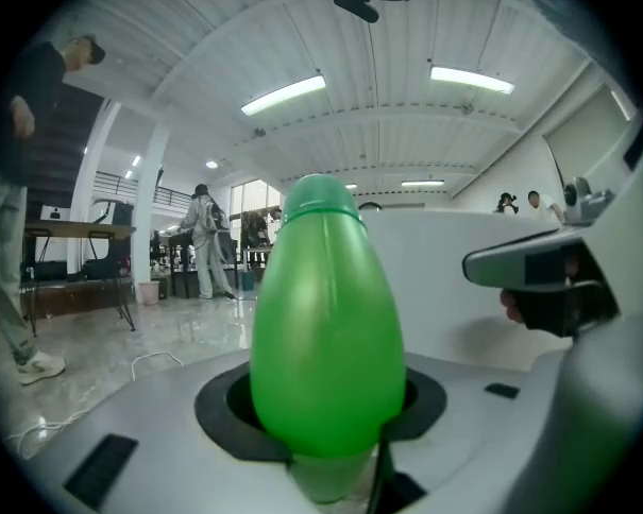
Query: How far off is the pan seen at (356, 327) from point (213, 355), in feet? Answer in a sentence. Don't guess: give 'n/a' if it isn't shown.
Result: n/a
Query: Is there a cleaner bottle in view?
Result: yes
